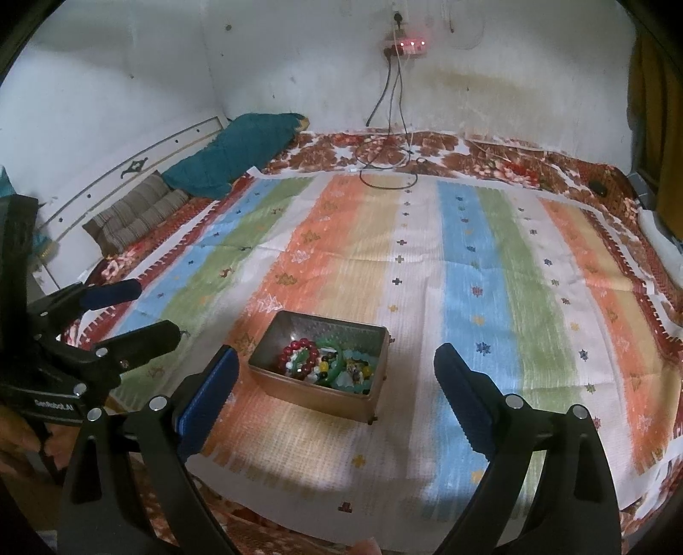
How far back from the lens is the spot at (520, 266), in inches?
16.5 in
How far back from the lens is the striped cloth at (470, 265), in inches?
17.1 in
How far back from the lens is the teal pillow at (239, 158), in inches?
33.6 in
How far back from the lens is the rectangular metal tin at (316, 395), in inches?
9.8 in
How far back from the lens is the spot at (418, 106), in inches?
34.1 in
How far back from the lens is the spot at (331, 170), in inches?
32.6 in
